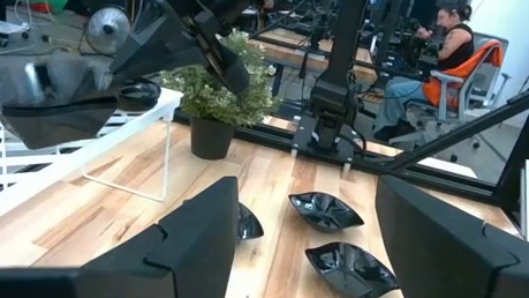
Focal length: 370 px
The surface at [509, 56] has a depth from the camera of 370.6 centimeters.
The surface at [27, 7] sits 445.0 centimeters from the camera.
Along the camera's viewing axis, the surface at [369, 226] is 57.0 centimeters out.
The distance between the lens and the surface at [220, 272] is 8.7 centimeters.
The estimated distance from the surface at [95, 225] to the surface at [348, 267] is 30.5 centimeters.
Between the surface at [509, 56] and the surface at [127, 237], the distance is 436.0 centimeters.
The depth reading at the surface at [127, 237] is 45.0 centimeters.
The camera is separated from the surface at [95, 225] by 45.8 centimeters.
